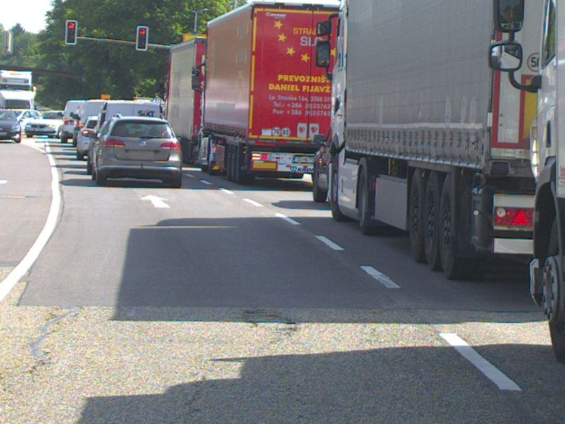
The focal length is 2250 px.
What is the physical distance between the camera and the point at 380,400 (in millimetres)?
12456

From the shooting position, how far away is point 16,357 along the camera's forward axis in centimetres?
1425

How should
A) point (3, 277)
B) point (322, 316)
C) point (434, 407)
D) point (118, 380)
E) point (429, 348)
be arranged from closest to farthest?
point (434, 407)
point (118, 380)
point (429, 348)
point (322, 316)
point (3, 277)

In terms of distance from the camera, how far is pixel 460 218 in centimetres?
2214

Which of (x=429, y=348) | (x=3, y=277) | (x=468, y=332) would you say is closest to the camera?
(x=429, y=348)

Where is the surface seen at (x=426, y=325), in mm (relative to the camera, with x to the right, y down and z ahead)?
(1091, 848, 17076)

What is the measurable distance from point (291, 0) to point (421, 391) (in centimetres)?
3539

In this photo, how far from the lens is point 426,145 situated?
80.3 feet

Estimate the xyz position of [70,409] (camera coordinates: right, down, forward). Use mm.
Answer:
(-1109, 1028, 11821)

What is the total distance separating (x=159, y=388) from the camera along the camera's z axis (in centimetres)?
1291

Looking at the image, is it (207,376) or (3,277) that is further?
(3,277)

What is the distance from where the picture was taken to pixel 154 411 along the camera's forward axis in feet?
38.8

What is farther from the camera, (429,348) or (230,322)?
(230,322)

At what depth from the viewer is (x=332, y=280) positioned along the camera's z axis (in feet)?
69.9

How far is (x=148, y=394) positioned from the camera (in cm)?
1255

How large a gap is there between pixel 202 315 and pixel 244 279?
3.65 metres

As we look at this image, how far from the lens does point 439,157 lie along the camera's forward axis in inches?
911

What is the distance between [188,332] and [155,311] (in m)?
1.69

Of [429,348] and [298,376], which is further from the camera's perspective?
[429,348]

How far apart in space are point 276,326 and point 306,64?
3149cm

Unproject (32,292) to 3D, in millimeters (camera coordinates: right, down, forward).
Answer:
(-2157, 687, 19460)

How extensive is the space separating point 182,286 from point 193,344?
491 cm

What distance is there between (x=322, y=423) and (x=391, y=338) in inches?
182
